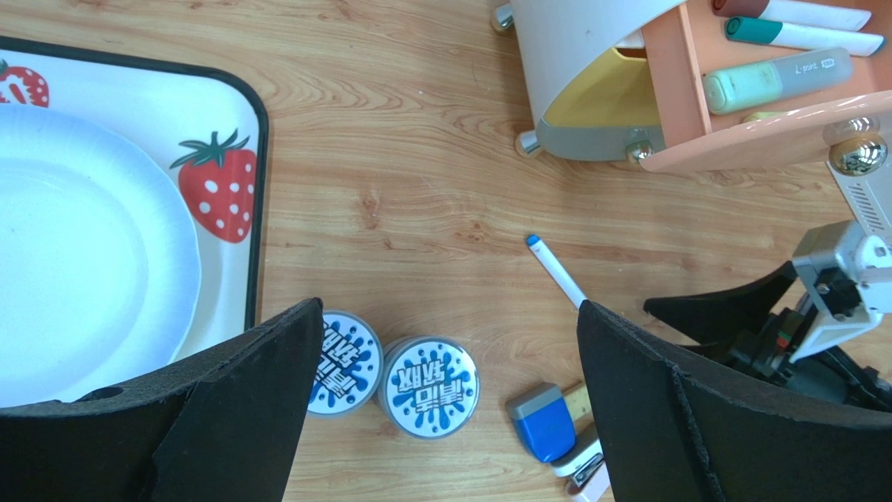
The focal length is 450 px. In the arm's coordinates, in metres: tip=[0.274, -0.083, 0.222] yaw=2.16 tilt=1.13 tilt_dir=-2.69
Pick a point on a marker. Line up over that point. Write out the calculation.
Marker: at (540, 249)
Where the gripper would land: (371, 339)
Error right in the image ≈ 0.142 m
Error up in the image ≈ 0.082 m
Image right, in the arm's axes = (cos(yaw), sin(yaw)) = (cos(2.16), sin(2.16)) = (-0.556, 0.831)
Image up, in the arm's axes = (-sin(yaw), cos(yaw)) = (-0.831, -0.556)
Move = error right · image right + error up · image up = 0.142 · (-0.556, 0.831) + 0.082 · (-0.831, -0.556) = (-0.147, 0.072) m
Goal = tip + move = (0.274, -0.083) + (-0.147, 0.072) = (0.127, -0.011) m
Distance to move = √((-0.147)² + 0.072²) = 0.164 m
Lined up before moving (within 0.02 m)? 0.164 ≥ 0.02, so no
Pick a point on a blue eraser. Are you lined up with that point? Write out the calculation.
Blue eraser: at (537, 408)
Where the gripper would land: (371, 339)
Error right in the image ≈ 0.130 m
Error up in the image ≈ -0.051 m
Image right, in the arm's axes = (cos(yaw), sin(yaw)) = (cos(2.16), sin(2.16)) = (-0.556, 0.831)
Image up, in the arm's axes = (-sin(yaw), cos(yaw)) = (-0.831, -0.556)
Move = error right · image right + error up · image up = 0.130 · (-0.556, 0.831) + (-0.051) · (-0.831, -0.556) = (-0.030, 0.136) m
Goal = tip + move = (0.274, -0.083) + (-0.030, 0.136) = (0.244, 0.053) m
Distance to move = √((-0.030)² + 0.136²) = 0.139 m
Lined up (within 0.02 m)? 0.139 ≥ 0.02, so no
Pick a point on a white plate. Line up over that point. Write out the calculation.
White plate: at (100, 265)
Where the gripper would land: (371, 339)
Error right in the image ≈ -0.181 m
Error up in the image ≈ 0.041 m
Image right, in the arm's axes = (cos(yaw), sin(yaw)) = (cos(2.16), sin(2.16)) = (-0.556, 0.831)
Image up, in the arm's axes = (-sin(yaw), cos(yaw)) = (-0.831, -0.556)
Move = error right · image right + error up · image up = -0.181 · (-0.556, 0.831) + 0.041 · (-0.831, -0.556) = (0.067, -0.173) m
Goal = tip + move = (0.274, -0.083) + (0.067, -0.173) = (0.341, -0.256) m
Distance to move = √(0.067² + (-0.173)²) = 0.186 m
Lined up before moving (within 0.02 m)? 0.186 ≥ 0.02, so no
